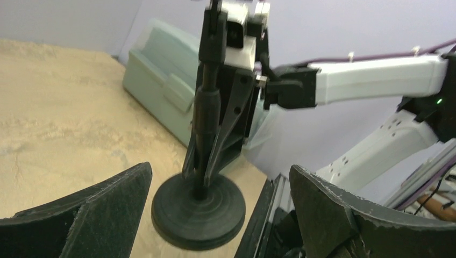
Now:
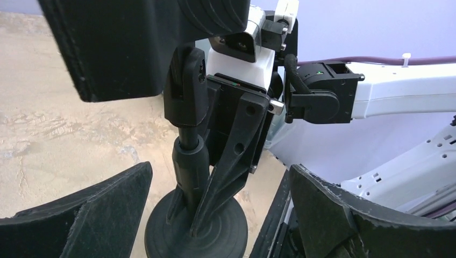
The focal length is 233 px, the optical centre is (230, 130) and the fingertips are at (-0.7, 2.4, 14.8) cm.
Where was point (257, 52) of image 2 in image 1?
[244, 40]
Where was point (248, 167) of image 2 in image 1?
[242, 136]
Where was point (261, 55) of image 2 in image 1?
[247, 43]
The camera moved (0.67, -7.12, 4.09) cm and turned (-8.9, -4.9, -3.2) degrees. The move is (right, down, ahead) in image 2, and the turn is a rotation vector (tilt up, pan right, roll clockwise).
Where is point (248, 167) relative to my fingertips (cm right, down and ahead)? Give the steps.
Match in image 1: (242, 136)
Lens distortion: small
Without the rotation = (242, 136) rotated by (8.9, 4.9, 3.2) degrees = (263, 101)
Shift in y = 101 - 167 = -66 px
Pixels from centre = 101 - 130 = -29 px
Depth = (focal length * move down - pixels from centre * move ahead) / shift = (233 * (-7.12) - (-29) * 4.09) / (-66) = (-1658.96 - (-118.61)) / (-66) = -1540.35 / (-66) = 23.3 cm
Right of the camera = (x - centre x) * depth / focal length = (248 - 230) * 23.3 / 233 = 1.8 cm
Down from the camera = (y - centre y) * depth / focal length = (167 - 130) * 23.3 / 233 = 3.7 cm
Offset = (right, down, depth) - fingertips = (1.8, 3.7, 23.3) - (-0.7, 2.4, 14.8) = (2.5, 1.3, 8.5) cm
Is that point where the fingertips would close? no
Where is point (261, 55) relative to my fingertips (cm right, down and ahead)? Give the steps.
Match in image 1: (247, 43)
Lens distortion: small
Without the rotation = (247, 43) rotated by (8.9, 4.9, 3.2) degrees = (276, -1)
Shift in y = -1 - 55 = -56 px
Pixels from centre = -1 - 130 = -131 px
Depth = (focal length * move down - pixels from centre * move ahead) / shift = (233 * (-7.12) - (-131) * 4.09) / (-56) = (-1658.96 - (-535.79)) / (-56) = -1123.17 / (-56) = 20.1 cm
Right of the camera = (x - centre x) * depth / focal length = (261 - 230) * 20.1 / 233 = 2.7 cm
Down from the camera = (y - centre y) * depth / focal length = (55 - 130) * 20.1 / 233 = -6.5 cm
Offset = (right, down, depth) - fingertips = (2.7, -6.5, 20.1) - (-0.7, 2.4, 14.8) = (3.4, -8.9, 5.3) cm
Is that point where the fingertips would close? no
